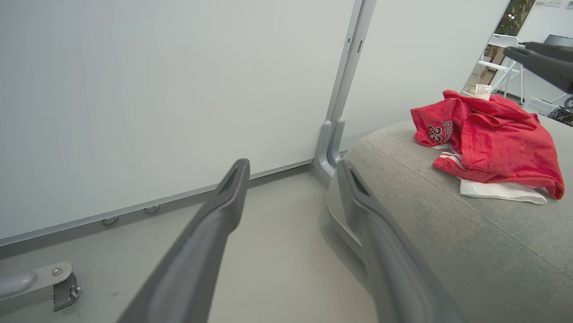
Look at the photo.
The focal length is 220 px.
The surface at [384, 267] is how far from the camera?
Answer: 63 millimeters, roughly.
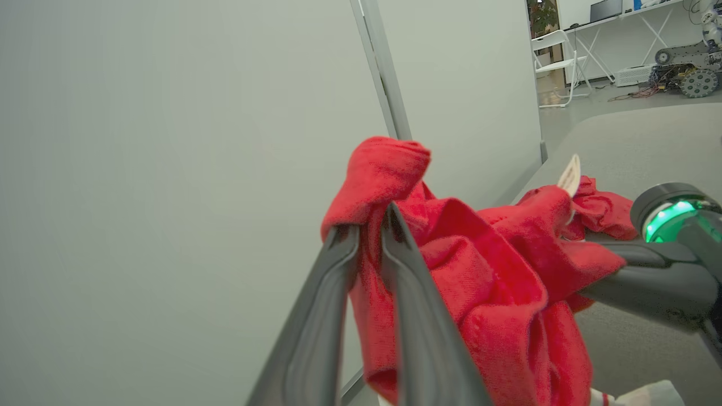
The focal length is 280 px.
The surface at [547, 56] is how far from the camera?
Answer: 2966 millimeters, roughly.
